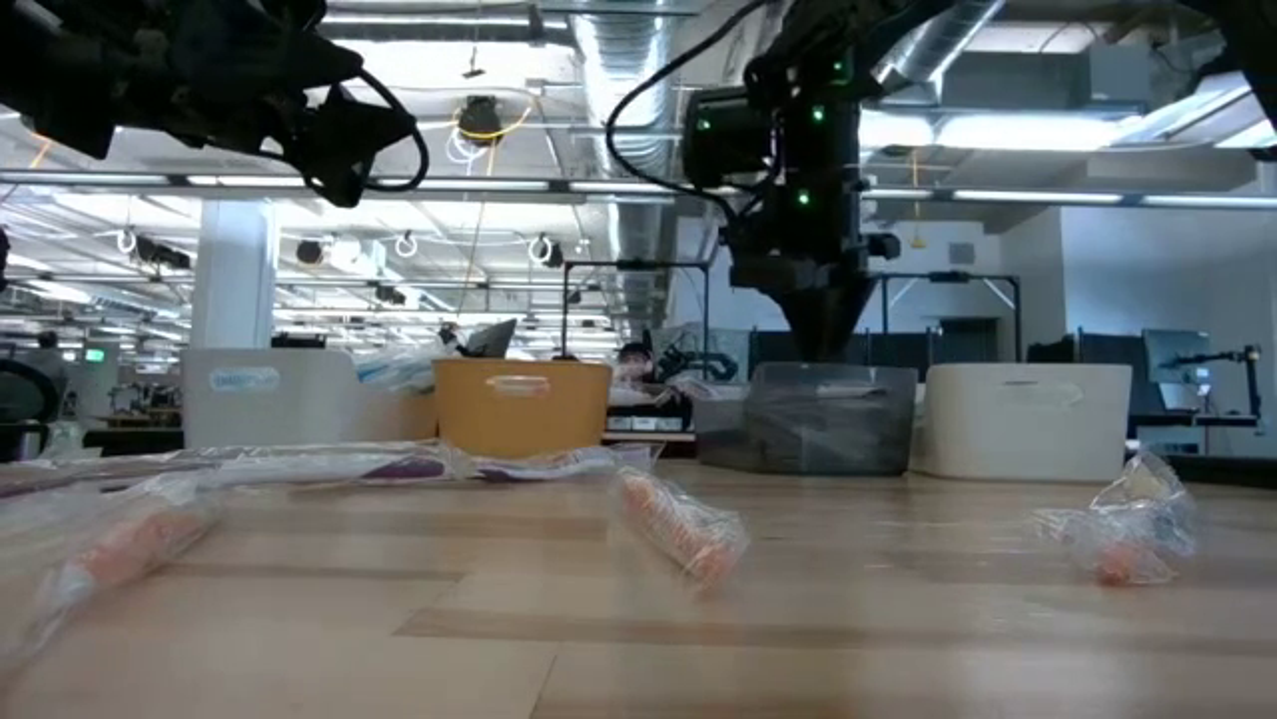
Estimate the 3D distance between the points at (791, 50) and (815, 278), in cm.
16.8
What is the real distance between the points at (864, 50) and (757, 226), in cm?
14.9
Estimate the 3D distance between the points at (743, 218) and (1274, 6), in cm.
34.3
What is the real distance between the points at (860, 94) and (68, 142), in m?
0.50
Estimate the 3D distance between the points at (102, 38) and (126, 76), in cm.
7.9
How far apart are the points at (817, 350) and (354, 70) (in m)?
0.37
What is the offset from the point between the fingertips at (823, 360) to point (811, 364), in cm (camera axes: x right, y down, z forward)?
-1.5, 0.3, -1.7
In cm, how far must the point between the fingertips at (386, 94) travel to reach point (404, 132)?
2.5
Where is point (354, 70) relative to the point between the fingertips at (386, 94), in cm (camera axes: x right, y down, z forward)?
-0.6, -0.1, -2.4
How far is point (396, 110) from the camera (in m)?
0.36
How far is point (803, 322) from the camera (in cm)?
51.3
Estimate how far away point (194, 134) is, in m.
0.38
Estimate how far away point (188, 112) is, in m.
0.34
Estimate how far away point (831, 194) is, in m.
0.48
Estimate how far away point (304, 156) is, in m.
0.37
